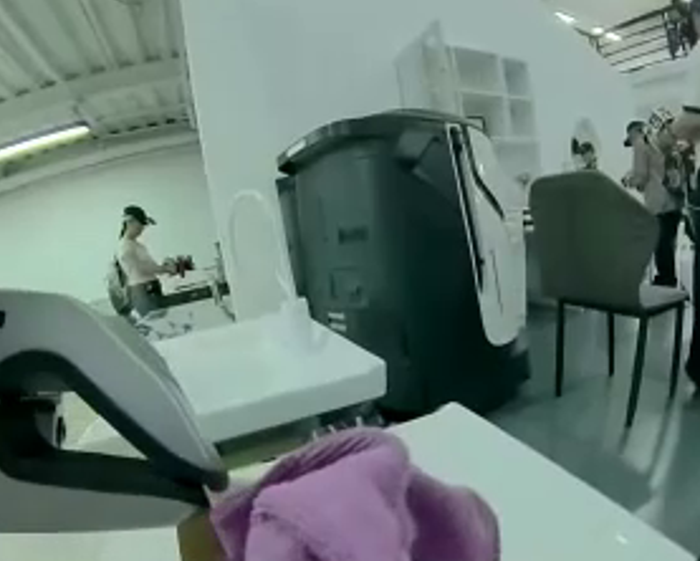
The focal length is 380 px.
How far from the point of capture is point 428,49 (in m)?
2.137

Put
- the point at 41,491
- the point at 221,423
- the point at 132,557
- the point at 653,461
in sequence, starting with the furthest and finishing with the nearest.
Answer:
the point at 653,461 → the point at 221,423 → the point at 132,557 → the point at 41,491

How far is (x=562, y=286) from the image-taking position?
1.151 meters

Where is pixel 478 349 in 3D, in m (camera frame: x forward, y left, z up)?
(1.202, -0.425, -0.218)

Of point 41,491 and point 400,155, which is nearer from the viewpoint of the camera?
point 41,491

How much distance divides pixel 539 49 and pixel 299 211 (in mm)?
2593

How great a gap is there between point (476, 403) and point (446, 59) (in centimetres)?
190.8

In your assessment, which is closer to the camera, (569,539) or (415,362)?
(569,539)

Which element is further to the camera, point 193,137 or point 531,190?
point 193,137

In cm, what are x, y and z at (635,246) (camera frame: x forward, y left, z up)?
(91.2, -76.5, 12.3)

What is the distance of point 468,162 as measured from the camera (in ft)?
3.896

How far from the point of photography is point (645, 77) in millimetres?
3938

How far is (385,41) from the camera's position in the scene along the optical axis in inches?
90.14

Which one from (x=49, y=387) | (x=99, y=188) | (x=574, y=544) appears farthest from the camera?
(x=99, y=188)

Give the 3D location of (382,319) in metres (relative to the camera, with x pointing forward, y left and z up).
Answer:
(1.098, -0.095, -0.111)

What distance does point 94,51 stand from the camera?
248.5 centimetres

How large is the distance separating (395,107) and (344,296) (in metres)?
1.651

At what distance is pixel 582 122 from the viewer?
284.3 centimetres

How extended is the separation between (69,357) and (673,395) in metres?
1.713

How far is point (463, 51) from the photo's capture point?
229.5 centimetres

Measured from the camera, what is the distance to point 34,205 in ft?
11.211

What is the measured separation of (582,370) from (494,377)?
0.561 m

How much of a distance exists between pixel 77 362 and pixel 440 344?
1094 millimetres
